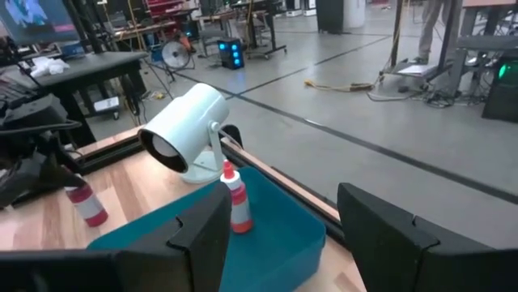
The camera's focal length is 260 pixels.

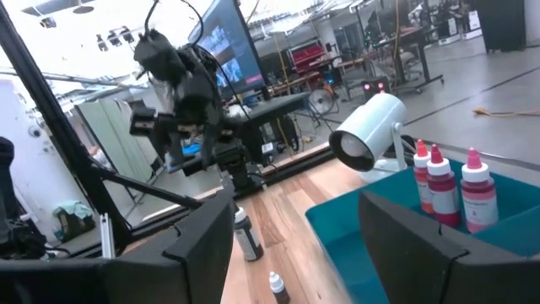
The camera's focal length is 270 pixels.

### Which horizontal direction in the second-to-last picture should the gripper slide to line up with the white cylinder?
left

